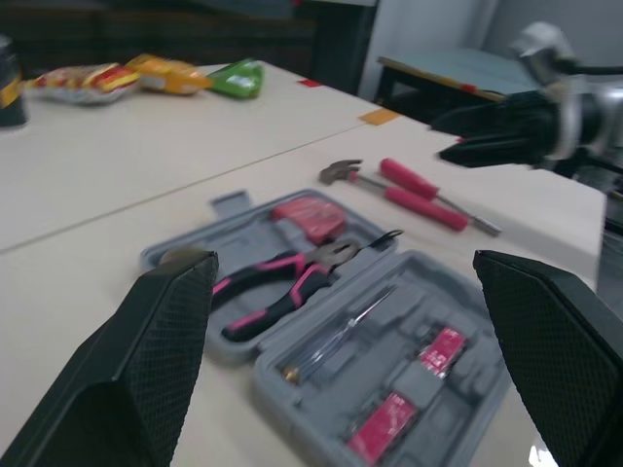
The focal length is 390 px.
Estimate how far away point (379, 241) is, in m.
0.354
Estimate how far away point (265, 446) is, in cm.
20.0
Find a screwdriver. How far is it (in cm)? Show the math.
Location: (392, 169)
Opposite edges: (381, 163), (498, 233)
Apparent size = √((498 - 381)² + (233 - 163)²) = 136 px
Real size ≈ 16.9 cm
Distance from the camera = focal length · real size / apparent size = 390 · 16.9 / 136 = 48.5 cm
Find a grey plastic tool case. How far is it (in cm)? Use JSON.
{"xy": [318, 411], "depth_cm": 21.2}
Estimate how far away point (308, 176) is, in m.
0.472
